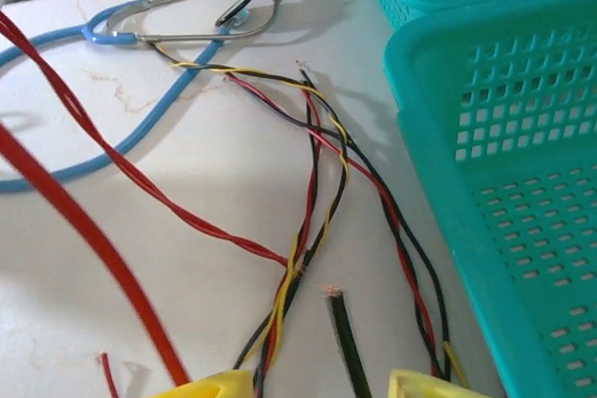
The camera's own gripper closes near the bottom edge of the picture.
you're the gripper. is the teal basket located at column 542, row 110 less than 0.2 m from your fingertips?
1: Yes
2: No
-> 2
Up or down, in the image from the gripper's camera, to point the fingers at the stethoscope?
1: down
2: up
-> 2
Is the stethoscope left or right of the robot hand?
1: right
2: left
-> 2
